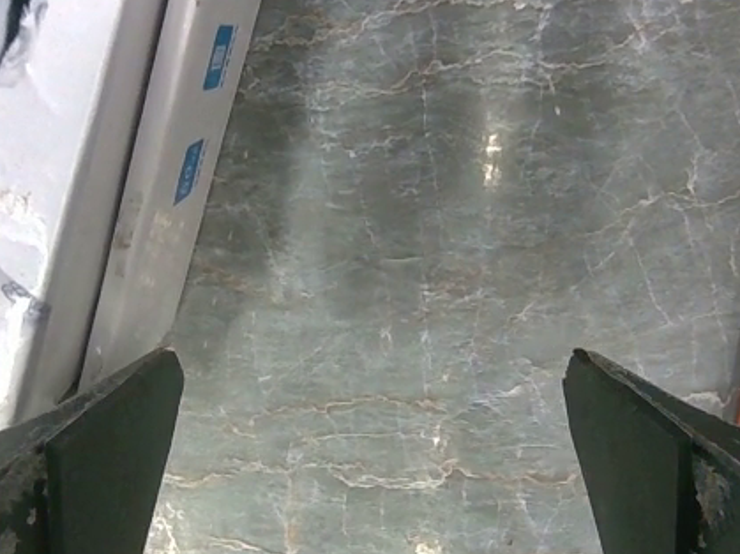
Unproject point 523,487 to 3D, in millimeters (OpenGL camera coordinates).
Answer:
(52, -72, -235)

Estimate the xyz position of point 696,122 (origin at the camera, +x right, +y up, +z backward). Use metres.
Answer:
(0.092, 0.044, -0.192)

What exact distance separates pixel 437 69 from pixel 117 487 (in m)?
0.136

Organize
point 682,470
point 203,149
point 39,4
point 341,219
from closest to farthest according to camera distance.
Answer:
1. point 682,470
2. point 39,4
3. point 203,149
4. point 341,219

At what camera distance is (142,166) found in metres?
0.146

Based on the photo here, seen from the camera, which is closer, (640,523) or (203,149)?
(640,523)

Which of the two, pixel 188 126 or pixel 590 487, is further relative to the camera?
pixel 188 126

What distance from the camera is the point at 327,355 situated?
0.735ft

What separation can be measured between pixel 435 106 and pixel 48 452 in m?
0.140

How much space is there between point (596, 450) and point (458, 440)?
10.3cm

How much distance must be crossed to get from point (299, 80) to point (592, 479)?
13.1 cm

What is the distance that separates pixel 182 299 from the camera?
22.1 centimetres

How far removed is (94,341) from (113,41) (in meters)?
0.069

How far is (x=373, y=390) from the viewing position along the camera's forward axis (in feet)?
0.744

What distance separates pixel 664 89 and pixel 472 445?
0.126 meters

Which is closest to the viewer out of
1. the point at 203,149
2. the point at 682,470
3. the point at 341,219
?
the point at 682,470

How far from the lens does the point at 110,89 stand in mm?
128

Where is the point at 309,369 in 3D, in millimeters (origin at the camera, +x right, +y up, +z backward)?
(-19, -30, -226)

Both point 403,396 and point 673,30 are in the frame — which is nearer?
point 673,30

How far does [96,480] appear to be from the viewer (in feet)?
0.353

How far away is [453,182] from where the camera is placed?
0.666ft

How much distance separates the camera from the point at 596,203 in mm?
202

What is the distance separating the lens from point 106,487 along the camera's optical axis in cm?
11.2
